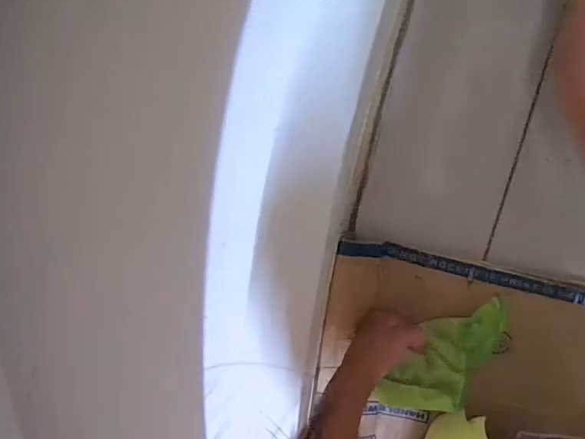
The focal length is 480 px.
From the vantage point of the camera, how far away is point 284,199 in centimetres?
42.9

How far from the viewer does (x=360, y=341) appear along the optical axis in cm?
51.0

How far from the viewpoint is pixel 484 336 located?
47.3 cm

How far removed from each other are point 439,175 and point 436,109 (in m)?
0.15

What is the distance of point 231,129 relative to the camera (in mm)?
431

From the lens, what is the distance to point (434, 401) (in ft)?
1.53

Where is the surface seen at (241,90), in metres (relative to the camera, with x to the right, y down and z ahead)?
(-0.051, -0.113, 0.418)

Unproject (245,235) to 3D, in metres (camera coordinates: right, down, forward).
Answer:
(-0.046, 0.015, 0.455)

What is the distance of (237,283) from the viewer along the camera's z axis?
472mm

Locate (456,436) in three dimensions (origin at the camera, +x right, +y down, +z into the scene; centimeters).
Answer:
(16.8, 24.7, 47.3)

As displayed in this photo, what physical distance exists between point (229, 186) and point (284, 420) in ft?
0.86

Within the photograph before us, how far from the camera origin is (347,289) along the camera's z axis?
0.51 meters

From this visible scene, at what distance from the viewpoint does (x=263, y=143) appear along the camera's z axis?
0.42 meters

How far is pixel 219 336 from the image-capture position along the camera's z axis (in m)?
0.50
